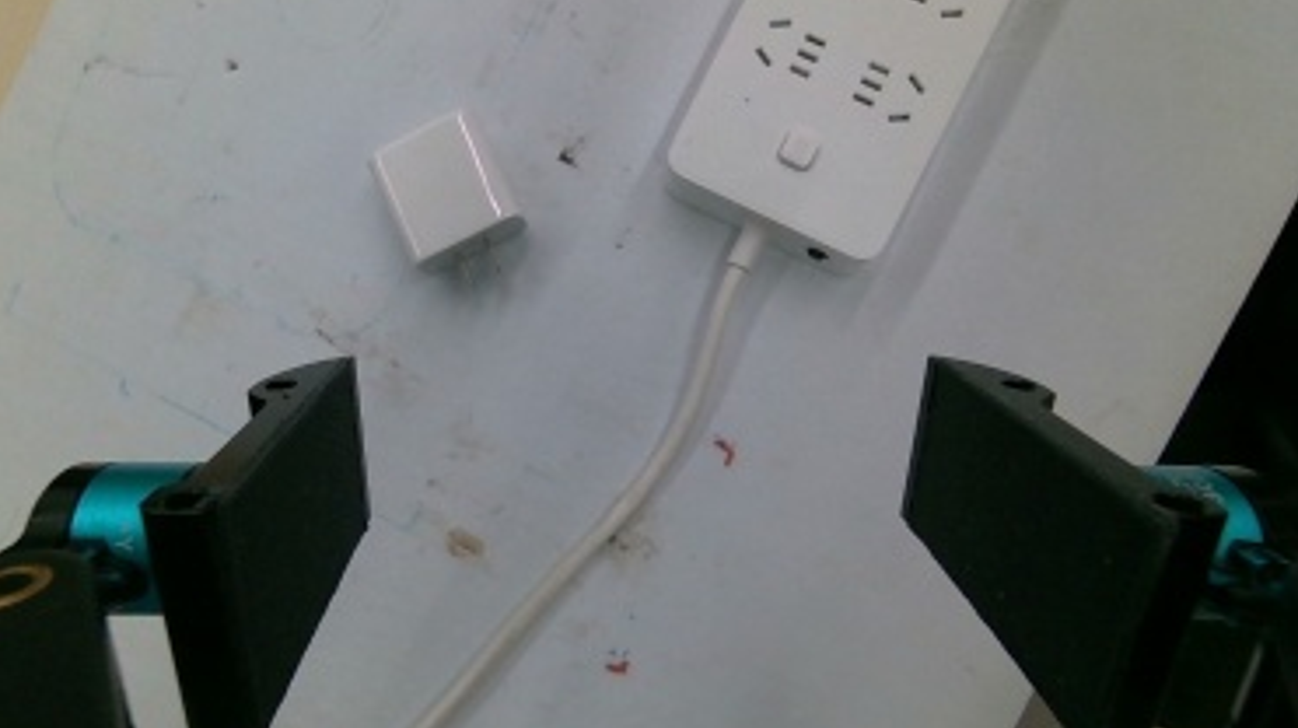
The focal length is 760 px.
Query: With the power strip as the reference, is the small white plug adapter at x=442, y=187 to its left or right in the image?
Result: left
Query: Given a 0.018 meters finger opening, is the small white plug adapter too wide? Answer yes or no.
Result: yes
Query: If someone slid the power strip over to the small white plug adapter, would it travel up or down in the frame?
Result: down
